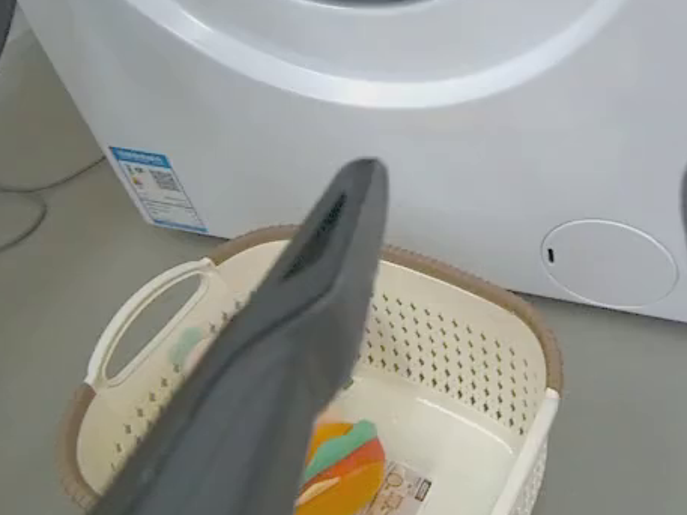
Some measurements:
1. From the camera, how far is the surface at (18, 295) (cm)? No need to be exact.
88
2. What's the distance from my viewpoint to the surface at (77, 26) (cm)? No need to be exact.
64
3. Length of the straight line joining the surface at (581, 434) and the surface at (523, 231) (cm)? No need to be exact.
17
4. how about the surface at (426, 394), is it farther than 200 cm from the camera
no
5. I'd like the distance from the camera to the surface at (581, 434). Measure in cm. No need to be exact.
59
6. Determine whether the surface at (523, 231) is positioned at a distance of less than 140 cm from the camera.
yes
